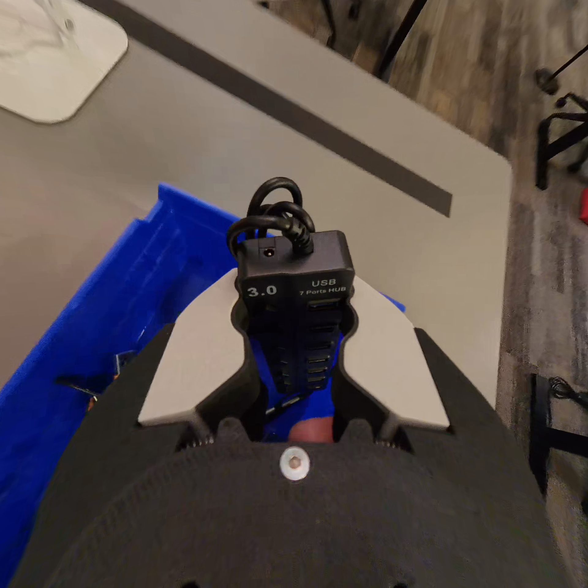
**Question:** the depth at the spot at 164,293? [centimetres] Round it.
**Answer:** Looks like 24 centimetres.

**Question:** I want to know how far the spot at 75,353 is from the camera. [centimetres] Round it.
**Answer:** Roughly 16 centimetres.

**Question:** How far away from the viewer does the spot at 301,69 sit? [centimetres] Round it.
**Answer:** Roughly 38 centimetres from the viewpoint.

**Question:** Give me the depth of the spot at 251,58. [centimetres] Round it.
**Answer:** Around 35 centimetres.

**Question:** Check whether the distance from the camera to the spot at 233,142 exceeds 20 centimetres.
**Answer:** Yes.

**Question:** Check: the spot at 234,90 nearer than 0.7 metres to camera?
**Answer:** Yes.

